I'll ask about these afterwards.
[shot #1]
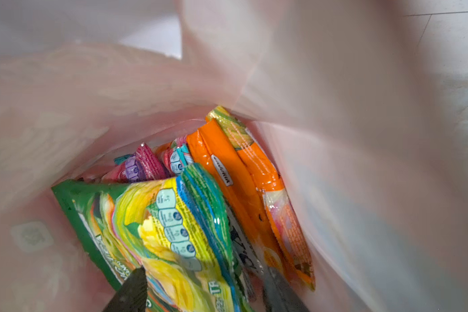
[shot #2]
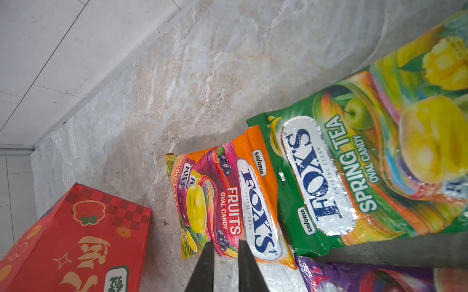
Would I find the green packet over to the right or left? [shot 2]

Right.

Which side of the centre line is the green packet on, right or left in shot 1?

Left.

